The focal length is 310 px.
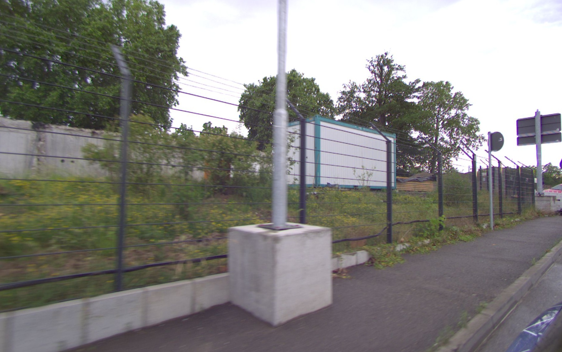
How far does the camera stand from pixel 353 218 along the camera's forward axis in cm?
729

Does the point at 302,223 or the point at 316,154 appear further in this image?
the point at 316,154

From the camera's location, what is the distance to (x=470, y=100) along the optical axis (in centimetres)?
5636

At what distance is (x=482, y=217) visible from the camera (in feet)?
32.3

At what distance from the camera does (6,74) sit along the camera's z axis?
2.52 meters

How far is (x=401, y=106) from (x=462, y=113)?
11.0 meters

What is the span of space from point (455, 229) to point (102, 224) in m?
8.03

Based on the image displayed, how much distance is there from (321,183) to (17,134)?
44.8 feet

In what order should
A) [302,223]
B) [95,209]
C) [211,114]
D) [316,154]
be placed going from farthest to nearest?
[316,154], [302,223], [95,209], [211,114]

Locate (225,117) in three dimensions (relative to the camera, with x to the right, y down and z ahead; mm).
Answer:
(-693, -693, 3875)

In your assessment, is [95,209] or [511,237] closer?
[95,209]

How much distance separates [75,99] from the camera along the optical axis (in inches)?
1172

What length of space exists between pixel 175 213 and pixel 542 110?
19.3 metres

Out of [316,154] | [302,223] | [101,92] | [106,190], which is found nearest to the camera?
[101,92]

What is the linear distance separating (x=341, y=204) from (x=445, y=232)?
2.81 meters

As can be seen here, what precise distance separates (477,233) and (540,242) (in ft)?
4.50

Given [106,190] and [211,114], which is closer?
[211,114]

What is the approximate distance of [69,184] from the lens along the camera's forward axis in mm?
6412

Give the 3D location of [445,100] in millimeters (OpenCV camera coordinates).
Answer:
(29766, -13135, 56345)

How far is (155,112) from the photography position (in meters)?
35.6

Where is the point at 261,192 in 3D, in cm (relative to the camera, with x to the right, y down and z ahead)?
(-51, 43, 827)

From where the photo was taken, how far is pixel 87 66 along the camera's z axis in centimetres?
289

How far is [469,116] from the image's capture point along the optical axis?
203 ft
